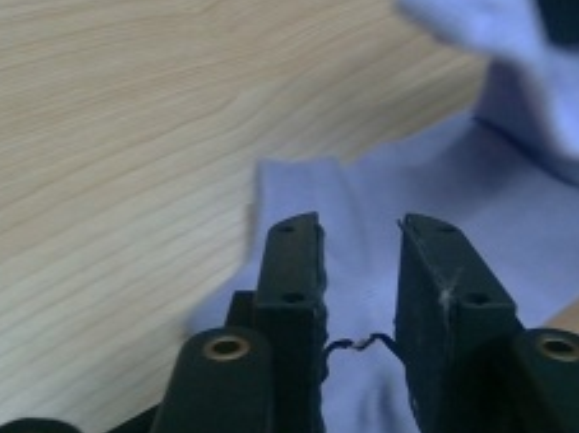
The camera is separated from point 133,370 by 6 in.
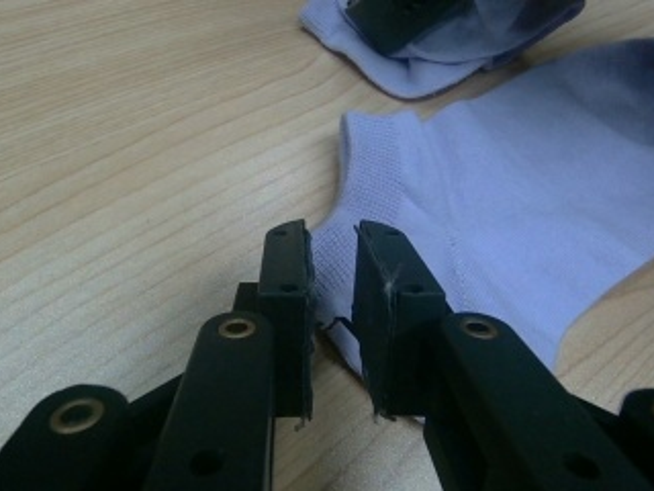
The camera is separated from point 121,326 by 4 in.
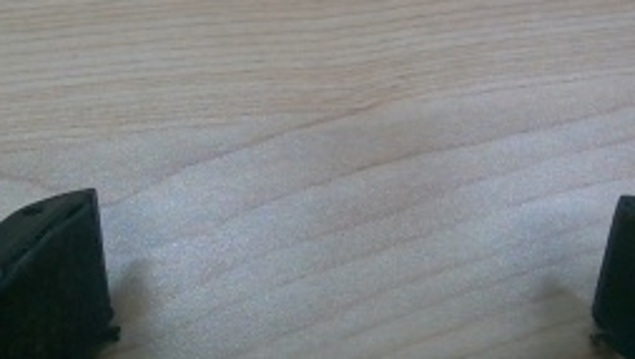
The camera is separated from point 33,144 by 4 in.
